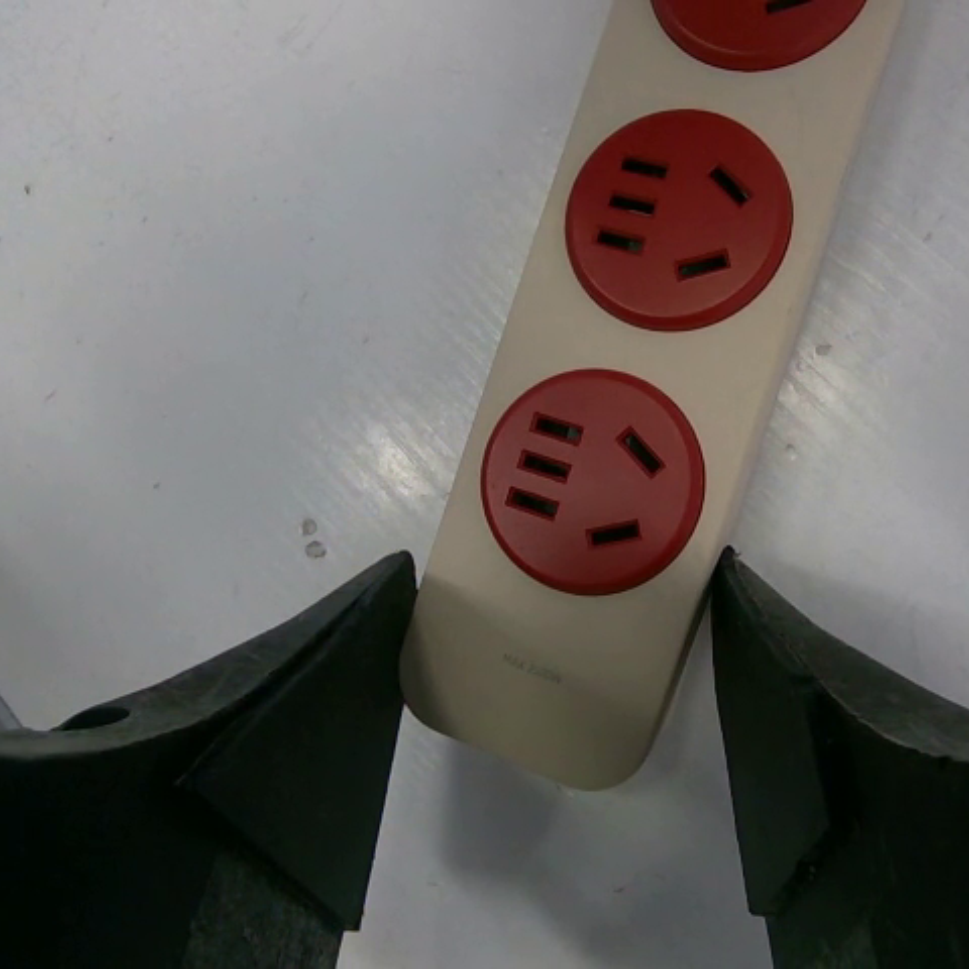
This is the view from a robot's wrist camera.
If the gripper ignored the item closer to the image's bottom edge, which of the cream power strip at <683, 233> or the beige power strip at <540, 675> would it pick?
a. the cream power strip
b. the beige power strip
a.
With y measured upward from the image's bottom edge, which of the cream power strip at <683, 233> or the beige power strip at <540, 675> comes first when sorting by y descending?
a. the cream power strip
b. the beige power strip
a.
